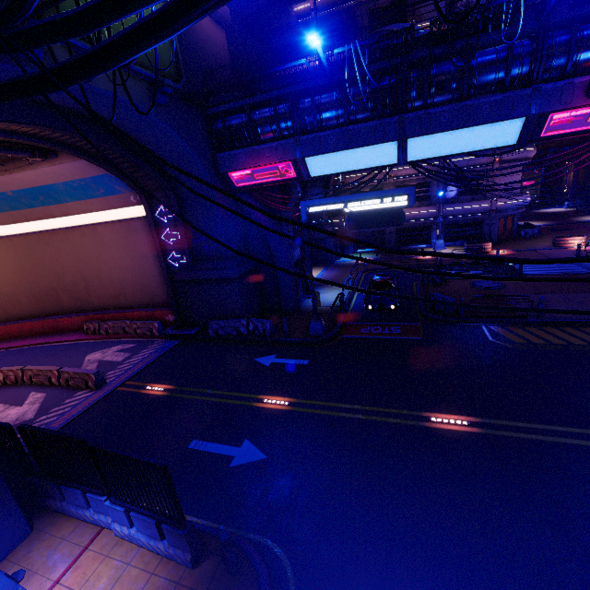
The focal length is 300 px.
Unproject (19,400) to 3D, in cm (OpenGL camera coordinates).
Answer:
(-1361, -522, -1459)

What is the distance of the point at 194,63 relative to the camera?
601 inches

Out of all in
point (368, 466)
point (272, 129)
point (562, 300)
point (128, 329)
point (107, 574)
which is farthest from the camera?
point (128, 329)

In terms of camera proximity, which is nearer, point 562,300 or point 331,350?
point 331,350

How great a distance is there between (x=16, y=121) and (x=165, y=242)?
926 cm

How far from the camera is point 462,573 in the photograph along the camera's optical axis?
600 cm

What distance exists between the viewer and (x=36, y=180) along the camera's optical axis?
17578mm

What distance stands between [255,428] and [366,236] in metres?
29.7

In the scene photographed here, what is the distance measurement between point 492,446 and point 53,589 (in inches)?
455

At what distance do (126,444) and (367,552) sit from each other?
28.8 ft

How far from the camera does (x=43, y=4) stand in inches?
270

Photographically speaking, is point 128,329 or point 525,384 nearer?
point 525,384

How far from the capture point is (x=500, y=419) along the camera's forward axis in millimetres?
9562

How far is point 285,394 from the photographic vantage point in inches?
484

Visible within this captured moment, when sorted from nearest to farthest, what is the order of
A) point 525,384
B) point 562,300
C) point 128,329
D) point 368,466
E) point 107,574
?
point 107,574
point 368,466
point 525,384
point 562,300
point 128,329

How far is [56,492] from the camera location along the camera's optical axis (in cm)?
807

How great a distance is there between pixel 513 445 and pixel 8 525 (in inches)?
538

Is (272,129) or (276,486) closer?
(276,486)

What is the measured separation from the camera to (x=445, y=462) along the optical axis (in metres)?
8.40

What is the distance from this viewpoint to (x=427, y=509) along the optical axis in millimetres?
7270

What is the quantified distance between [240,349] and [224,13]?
1962 cm

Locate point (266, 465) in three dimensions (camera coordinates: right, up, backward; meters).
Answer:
(-0.87, -5.25, -9.10)

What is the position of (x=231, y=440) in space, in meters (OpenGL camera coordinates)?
(-2.20, -5.05, -10.27)
